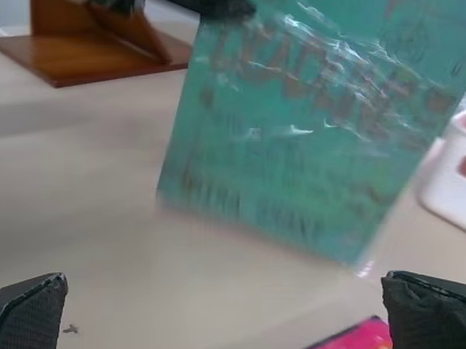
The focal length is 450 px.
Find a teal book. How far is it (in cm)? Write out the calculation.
Location: (337, 118)
Edges: (199, 29), (448, 119)
Apparent size = sqrt((448 - 199)**2 + (119 - 29)**2) = 265 px
Real size ~ 15.2 cm
Depth = focal length * real size / apparent size = 450 * 15.2 / 265 = 25.8 cm
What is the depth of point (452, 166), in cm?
39.9
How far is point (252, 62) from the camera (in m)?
0.265
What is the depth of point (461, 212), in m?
0.390
